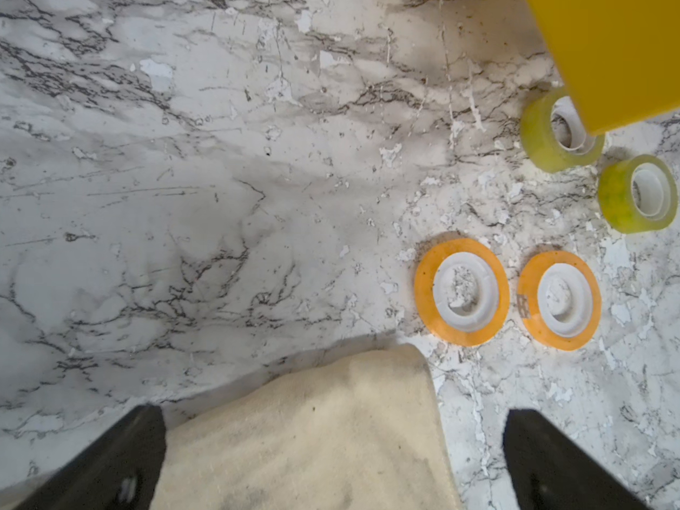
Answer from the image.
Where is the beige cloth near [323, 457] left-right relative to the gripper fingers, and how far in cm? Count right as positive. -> -0.5
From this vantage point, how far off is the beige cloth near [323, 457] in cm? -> 16.7
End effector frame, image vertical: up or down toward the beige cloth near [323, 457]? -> down
